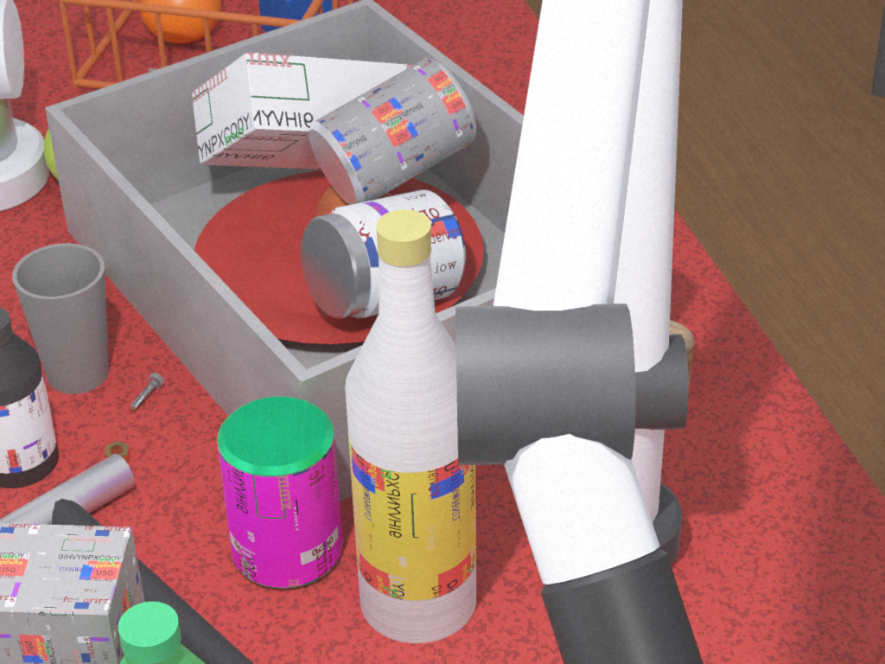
camera-to-nut seen at (x=118, y=450) distance ... 1.3m.
the cup seen at (x=66, y=317) z-depth ... 1.3m.
point-to-point distance the nut seen at (x=118, y=450)–the can seen at (x=392, y=131) ... 0.3m.
range the cup seen at (x=66, y=317) to the spot at pixel (x=474, y=399) ... 0.7m.
distance from camera to the spot at pixel (x=423, y=156) ... 1.4m.
distance from camera to the box seen at (x=276, y=106) ... 1.4m.
sensor-to-can seen at (x=392, y=131) distance ... 1.4m.
